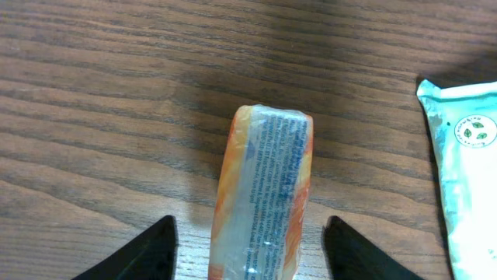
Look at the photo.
- What's the along-axis gap between the gripper tips and the green packet?
- 0.037m
- The green packet right of the gripper? Write 1 for yes and 0 for no.
- 1
- I'm the arm. In my wrist camera, how far is the green packet above or below where I'm pointing?
- 0.037m up
